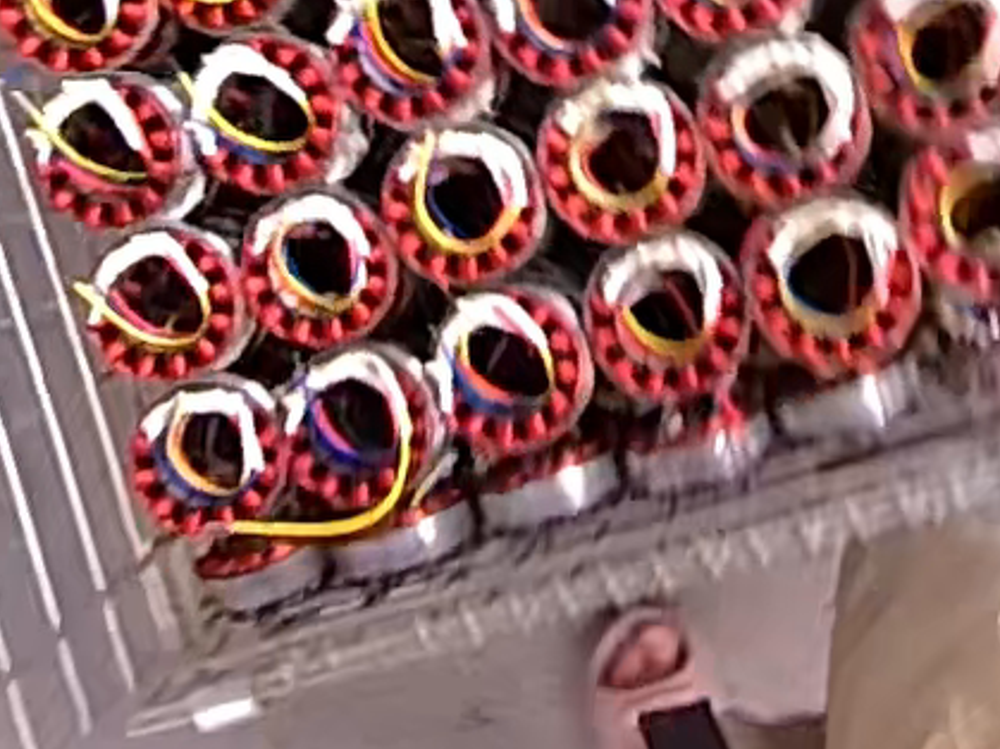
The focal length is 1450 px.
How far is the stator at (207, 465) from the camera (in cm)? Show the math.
Opposite edges: (129, 455), (286, 455)
Actual size ≈ 9.2 cm
Size in the image = 286 - 129 = 157 px
Depth = focal length · actual size / size in the image = 1450 · 9.2 / 157 = 85.0 cm
